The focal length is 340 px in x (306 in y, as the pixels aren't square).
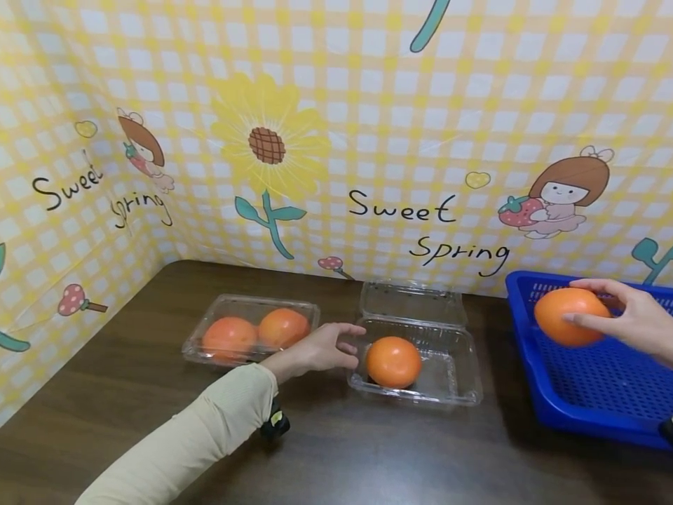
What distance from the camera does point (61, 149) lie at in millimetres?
487

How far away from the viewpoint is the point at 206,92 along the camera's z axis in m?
0.467

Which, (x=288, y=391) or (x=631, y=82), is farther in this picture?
(x=288, y=391)

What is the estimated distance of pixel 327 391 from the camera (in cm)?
48.7

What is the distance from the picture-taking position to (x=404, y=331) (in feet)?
1.757

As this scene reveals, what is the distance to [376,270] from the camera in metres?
0.641

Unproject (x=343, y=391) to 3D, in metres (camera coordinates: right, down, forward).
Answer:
(0.010, 0.219, 0.485)

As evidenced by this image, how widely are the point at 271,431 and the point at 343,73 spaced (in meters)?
0.453

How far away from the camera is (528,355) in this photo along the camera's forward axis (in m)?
0.416

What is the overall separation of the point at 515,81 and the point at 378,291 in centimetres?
41.8

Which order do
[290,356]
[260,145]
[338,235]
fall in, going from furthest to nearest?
[338,235]
[260,145]
[290,356]

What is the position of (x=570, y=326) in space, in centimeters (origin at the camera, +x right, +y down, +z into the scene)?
(25.8, 9.1, 37.3)

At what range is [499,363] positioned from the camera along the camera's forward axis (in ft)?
1.753

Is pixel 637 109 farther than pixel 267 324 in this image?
No

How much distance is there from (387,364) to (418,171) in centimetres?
29.1

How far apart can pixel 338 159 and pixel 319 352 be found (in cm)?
28.1

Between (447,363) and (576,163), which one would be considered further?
(447,363)

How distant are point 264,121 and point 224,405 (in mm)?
379

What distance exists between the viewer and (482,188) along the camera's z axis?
463 millimetres

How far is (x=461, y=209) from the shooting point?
0.495m

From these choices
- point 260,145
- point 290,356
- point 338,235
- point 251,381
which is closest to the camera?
point 251,381

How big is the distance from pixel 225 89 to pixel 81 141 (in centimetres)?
27.6

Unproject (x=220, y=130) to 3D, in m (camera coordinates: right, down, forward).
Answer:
(-0.168, -0.196, 0.499)
